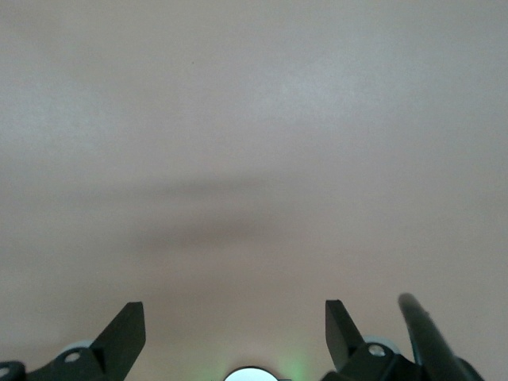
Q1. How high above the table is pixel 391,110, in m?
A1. Its height is 0.000 m.

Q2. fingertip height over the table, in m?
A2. The drop is 0.467 m.

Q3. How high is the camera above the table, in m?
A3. It's 0.616 m up.

